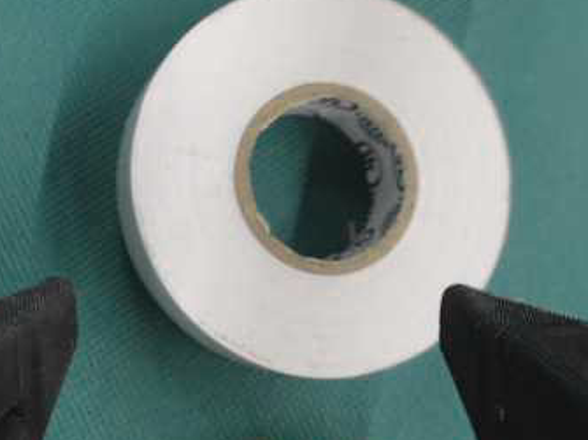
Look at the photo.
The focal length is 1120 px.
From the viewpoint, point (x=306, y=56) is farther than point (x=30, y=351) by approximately 2.9 inches.
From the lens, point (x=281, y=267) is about 8.3 inches away.
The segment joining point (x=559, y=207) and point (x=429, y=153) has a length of 1.7 inches.
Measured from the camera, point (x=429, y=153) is 8.7 inches away.
